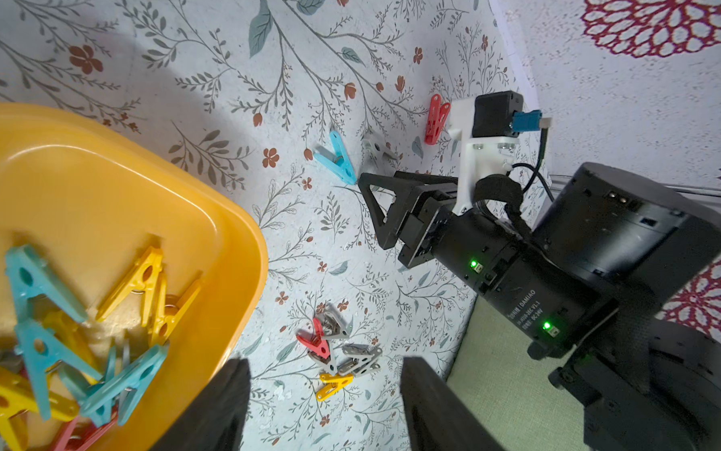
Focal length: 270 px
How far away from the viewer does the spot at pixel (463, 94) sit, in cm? 40.4
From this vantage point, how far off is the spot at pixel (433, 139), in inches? 14.6
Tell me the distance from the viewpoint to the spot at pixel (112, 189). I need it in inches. 6.3
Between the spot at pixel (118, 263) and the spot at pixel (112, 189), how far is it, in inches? 2.0
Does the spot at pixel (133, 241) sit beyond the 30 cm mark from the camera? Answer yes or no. No.
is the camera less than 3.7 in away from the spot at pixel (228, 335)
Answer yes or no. No.
